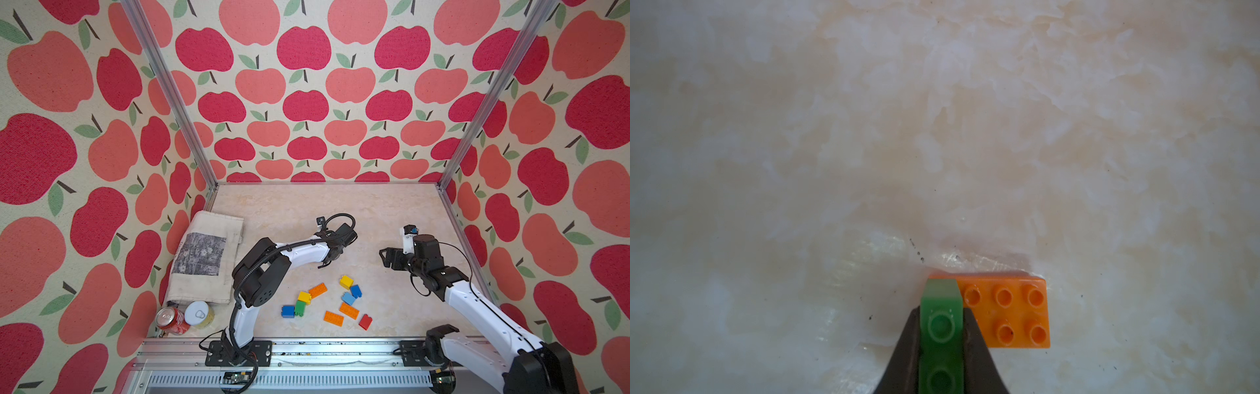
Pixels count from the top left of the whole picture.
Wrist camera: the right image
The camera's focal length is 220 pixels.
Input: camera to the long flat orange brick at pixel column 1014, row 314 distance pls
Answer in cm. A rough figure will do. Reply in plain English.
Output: The distance from the camera to the long flat orange brick at pixel column 1014, row 314 is 11cm.
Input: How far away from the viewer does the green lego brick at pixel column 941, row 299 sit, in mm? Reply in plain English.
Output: The green lego brick at pixel column 941, row 299 is at a depth of 74mm.
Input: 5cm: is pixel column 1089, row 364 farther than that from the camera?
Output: yes
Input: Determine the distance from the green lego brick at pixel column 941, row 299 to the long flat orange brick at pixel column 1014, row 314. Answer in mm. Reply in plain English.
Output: The distance from the green lego brick at pixel column 941, row 299 to the long flat orange brick at pixel column 1014, row 314 is 57mm.
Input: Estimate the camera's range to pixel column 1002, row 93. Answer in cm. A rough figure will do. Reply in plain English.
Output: From the viewpoint of this photo, pixel column 1002, row 93 is 14cm away.
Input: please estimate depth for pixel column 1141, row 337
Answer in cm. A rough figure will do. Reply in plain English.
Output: The range from the camera to pixel column 1141, row 337 is 12cm.
